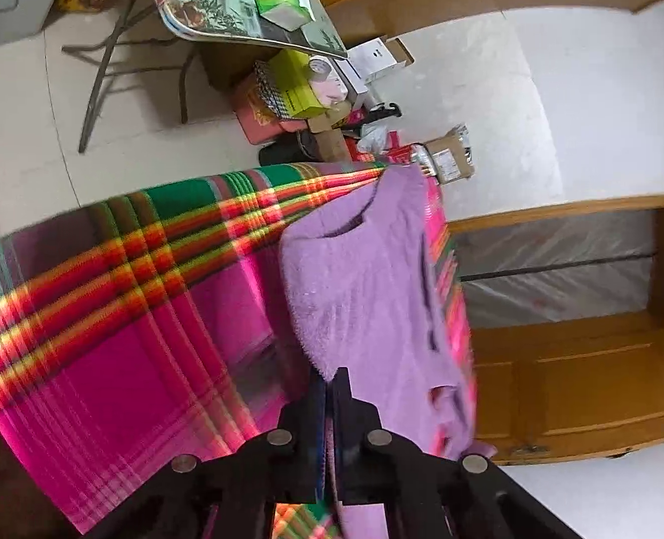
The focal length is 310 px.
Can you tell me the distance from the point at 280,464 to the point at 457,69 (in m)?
1.485

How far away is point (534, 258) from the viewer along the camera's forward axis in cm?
152.5

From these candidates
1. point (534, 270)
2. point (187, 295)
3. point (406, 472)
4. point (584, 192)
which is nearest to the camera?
point (406, 472)

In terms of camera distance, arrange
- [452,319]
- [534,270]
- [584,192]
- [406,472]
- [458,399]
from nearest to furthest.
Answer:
1. [406,472]
2. [458,399]
3. [452,319]
4. [584,192]
5. [534,270]

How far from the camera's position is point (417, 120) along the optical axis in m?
1.251

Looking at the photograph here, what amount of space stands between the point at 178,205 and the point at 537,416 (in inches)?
58.68

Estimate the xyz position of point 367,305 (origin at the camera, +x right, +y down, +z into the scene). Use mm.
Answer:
(26, 27, 226)

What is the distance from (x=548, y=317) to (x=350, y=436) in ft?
6.841

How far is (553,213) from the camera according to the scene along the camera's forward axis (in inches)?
45.26

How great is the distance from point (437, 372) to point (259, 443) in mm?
343

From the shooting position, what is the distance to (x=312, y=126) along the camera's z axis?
115.0 cm

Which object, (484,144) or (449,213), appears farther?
(449,213)

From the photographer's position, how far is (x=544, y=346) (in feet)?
4.718

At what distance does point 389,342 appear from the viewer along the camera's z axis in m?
0.253

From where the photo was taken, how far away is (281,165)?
19.6 centimetres

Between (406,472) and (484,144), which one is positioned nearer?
(406,472)

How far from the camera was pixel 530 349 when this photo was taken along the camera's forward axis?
4.802 feet

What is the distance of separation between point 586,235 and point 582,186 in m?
0.458

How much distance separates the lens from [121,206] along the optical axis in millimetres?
97

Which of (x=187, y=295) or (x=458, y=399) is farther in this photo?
(x=458, y=399)

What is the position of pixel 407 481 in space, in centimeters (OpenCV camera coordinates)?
(1.7, 4.7, 5.6)

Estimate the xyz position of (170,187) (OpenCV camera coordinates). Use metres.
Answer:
(-0.071, -0.037, 0.119)

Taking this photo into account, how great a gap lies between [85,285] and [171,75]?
44.48 inches
